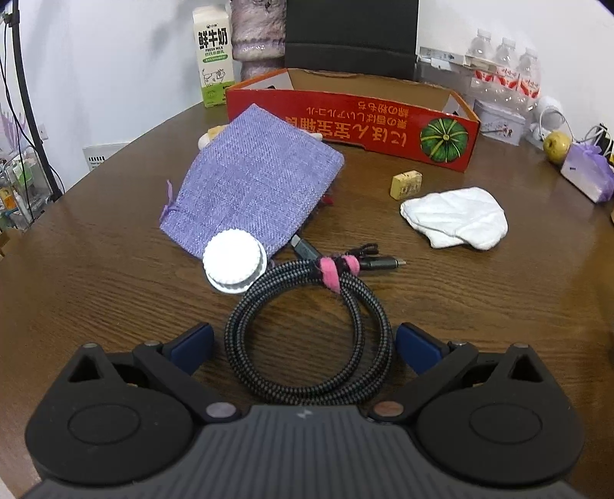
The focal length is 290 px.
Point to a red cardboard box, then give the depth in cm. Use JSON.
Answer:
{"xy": [356, 123], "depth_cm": 31.1}

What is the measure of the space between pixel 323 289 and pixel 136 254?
0.153 metres

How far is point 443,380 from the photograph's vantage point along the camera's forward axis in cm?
7.1

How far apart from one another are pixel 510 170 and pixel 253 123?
368 mm

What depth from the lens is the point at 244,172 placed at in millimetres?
197

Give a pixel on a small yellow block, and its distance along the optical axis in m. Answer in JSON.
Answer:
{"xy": [406, 184], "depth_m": 0.244}

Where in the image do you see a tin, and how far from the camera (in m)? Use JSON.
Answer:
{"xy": [499, 121], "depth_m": 0.410}

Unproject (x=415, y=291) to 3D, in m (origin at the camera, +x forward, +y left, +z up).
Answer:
(0.178, -0.072, -0.023)

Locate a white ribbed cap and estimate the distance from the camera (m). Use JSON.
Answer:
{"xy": [234, 264], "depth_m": 0.167}

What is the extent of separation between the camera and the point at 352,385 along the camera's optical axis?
0.124m

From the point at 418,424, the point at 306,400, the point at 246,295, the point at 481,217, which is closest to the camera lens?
the point at 418,424

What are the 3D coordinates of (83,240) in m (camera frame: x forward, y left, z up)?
(0.219, 0.218, 0.016)

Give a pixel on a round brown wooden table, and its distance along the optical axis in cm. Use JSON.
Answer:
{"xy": [479, 299], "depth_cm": 17.1}

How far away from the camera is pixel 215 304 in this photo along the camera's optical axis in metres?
0.171

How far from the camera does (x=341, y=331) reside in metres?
0.158

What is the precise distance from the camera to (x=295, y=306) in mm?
171

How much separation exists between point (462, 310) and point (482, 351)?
0.105 feet

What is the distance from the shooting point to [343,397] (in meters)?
0.120

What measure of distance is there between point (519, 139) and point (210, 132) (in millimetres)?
624

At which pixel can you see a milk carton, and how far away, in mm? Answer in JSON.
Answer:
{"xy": [213, 57], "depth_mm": 454}

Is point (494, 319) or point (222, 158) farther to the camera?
point (222, 158)

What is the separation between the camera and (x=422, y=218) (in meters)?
0.218
